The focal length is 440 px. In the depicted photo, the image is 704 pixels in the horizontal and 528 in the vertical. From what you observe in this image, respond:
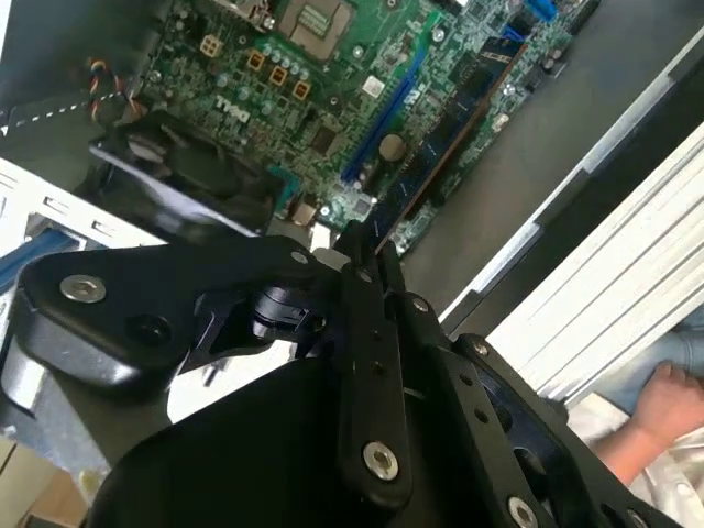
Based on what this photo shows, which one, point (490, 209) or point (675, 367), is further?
point (675, 367)

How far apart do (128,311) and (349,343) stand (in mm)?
40

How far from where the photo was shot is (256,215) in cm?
24.0

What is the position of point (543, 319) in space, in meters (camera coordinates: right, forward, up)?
(0.194, 0.436, -0.057)

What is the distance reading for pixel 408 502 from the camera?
6.1cm

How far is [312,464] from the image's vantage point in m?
0.066

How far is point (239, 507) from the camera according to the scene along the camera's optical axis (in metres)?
0.055

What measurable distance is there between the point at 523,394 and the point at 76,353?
91 millimetres

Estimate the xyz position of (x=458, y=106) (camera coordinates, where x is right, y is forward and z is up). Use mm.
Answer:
(35, 141, 51)

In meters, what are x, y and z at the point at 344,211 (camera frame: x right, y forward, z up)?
(-0.005, 0.369, 0.044)

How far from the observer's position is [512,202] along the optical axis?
279 mm

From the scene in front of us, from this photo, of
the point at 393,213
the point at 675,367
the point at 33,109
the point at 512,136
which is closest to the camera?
the point at 393,213

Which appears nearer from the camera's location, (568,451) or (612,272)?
(568,451)

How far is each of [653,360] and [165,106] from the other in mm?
857

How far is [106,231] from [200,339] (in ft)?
0.469

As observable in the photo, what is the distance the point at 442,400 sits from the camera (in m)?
0.084

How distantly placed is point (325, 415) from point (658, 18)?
0.285 metres

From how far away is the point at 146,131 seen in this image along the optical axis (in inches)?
9.70

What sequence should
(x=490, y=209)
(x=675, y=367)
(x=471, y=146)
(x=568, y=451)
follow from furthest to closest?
(x=675, y=367) → (x=471, y=146) → (x=490, y=209) → (x=568, y=451)

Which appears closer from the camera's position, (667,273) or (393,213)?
(393,213)

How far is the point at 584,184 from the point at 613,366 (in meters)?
0.369

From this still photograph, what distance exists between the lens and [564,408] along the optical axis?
507mm

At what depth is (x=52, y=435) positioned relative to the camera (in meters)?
0.067
